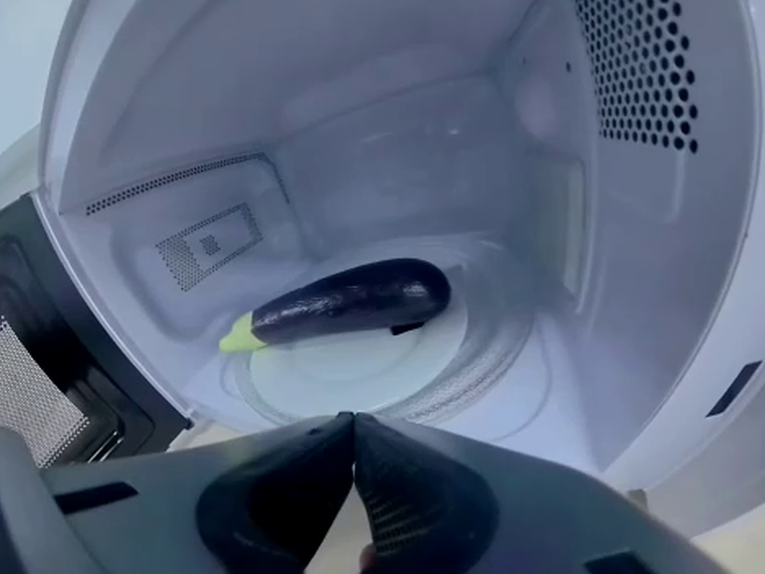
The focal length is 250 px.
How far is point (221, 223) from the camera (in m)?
0.26
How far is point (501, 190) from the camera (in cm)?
22.8
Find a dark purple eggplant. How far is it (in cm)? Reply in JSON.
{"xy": [345, 301], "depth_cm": 14.4}
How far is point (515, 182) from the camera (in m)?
0.21
